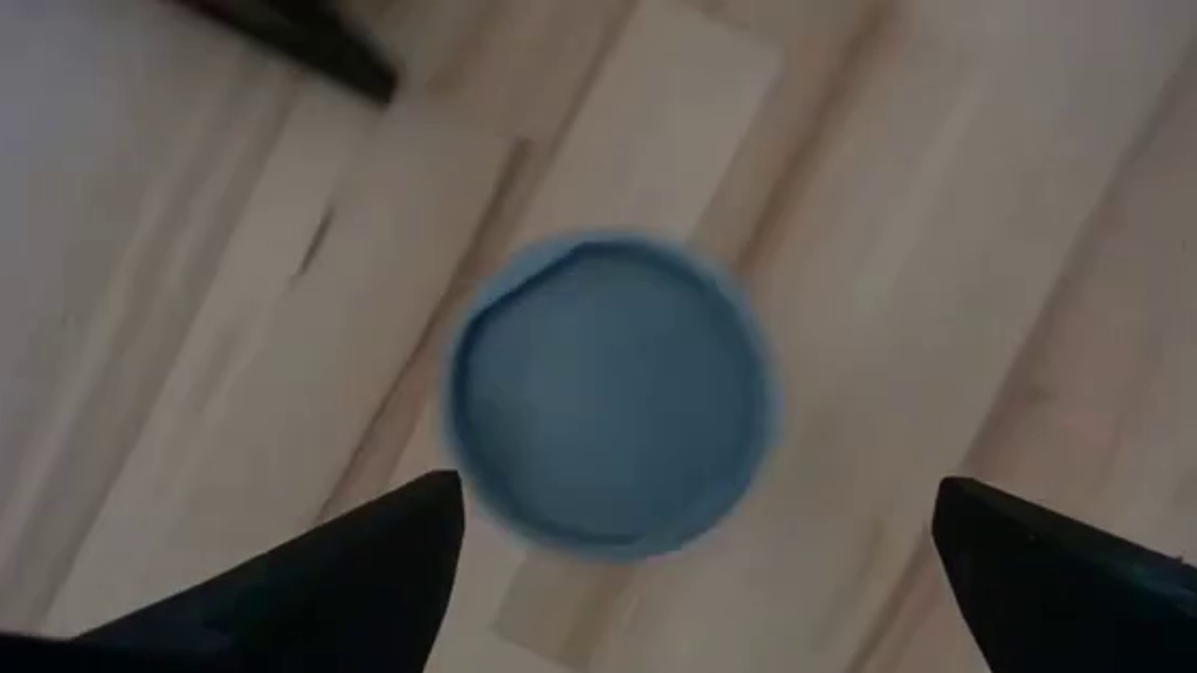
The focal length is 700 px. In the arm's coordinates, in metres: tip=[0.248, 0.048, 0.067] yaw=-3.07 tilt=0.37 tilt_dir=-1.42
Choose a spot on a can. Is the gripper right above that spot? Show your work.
Can: pixel (611, 392)
Where the gripper would land: (709, 495)
Offset right in the picture ≈ -0.020 m
Offset up in the picture ≈ 0.020 m
Picture right, in the arm's axes = (cos(yaw), sin(yaw)) = (cos(-3.07), sin(-3.07)) = (-0.997, -0.072)
Picture up, in the arm's axes = (-sin(yaw), cos(yaw)) = (0.072, -0.997)
Move = offset right × picture right + offset up × picture up = -0.020 × (-0.997, -0.072) + 0.020 × (0.072, -0.997) = (0.021, -0.018) m
New position = tip + move = (0.248, 0.048) + (0.021, -0.018) = (0.269, 0.030) m
Length of the move = √(0.021² + (-0.018)²) = 0.028 m
Lined up (within 0.02 m)? 0.028 ≥ 0.02, so no
